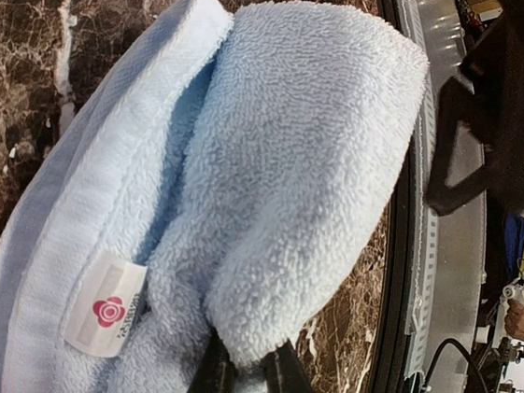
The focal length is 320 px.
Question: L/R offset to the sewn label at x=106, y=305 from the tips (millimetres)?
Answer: 39 left

